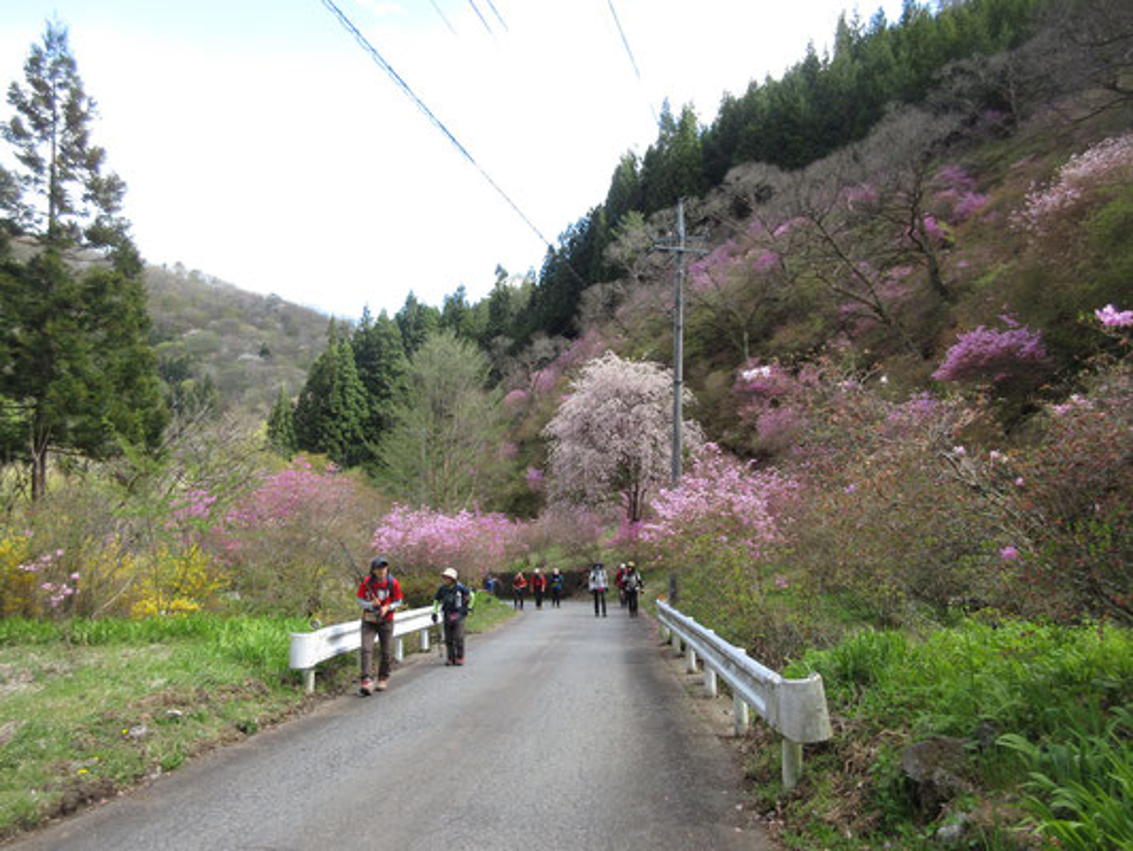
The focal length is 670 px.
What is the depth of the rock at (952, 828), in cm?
317.5
